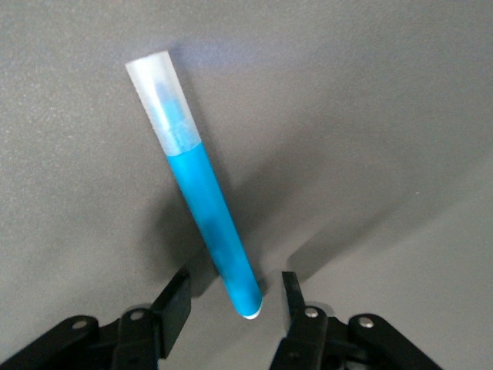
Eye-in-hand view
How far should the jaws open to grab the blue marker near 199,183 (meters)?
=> Edge to edge, the blue marker near 199,183 spans 0.015 m.
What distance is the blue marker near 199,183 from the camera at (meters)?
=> The distance between the lens and the blue marker near 199,183 is 0.120 m.
